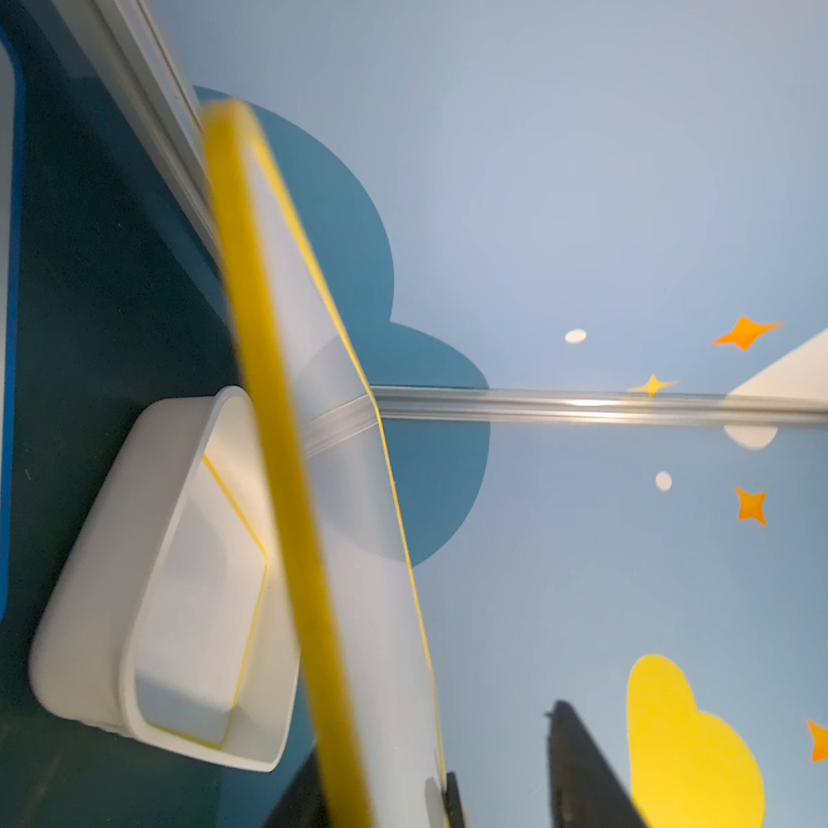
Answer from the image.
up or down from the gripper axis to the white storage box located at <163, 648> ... down
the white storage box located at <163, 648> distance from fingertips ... 38.7 cm
